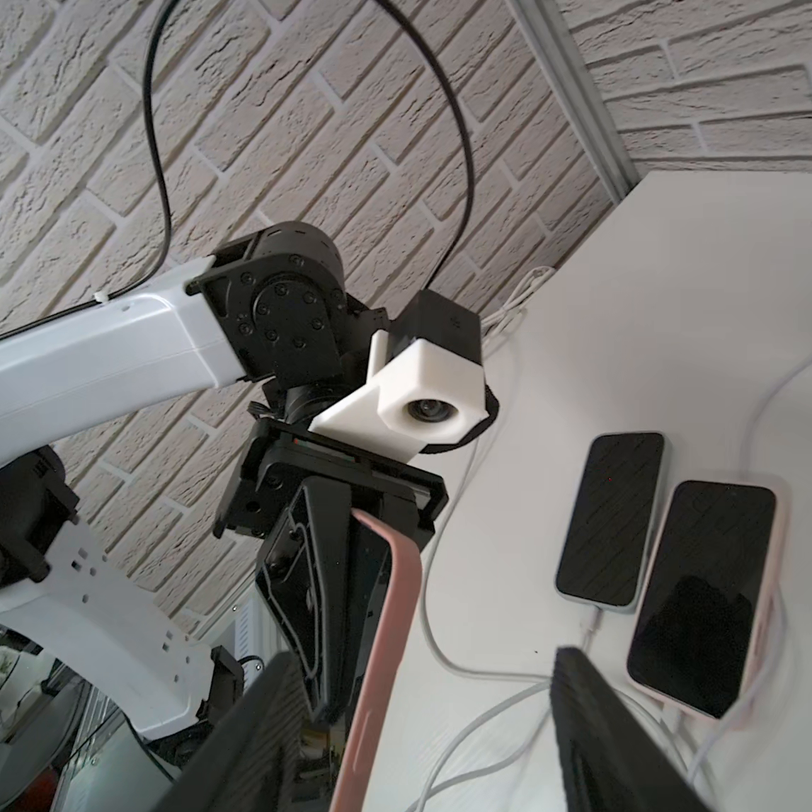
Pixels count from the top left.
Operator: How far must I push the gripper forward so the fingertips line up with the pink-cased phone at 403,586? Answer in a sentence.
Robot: Along the tool axis, the pink-cased phone at 403,586 sits beyond the tool tip by 5.5 centimeters.
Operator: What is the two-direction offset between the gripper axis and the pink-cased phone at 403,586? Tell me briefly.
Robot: Go 1.0 centimeters left and 3.3 centimeters down.
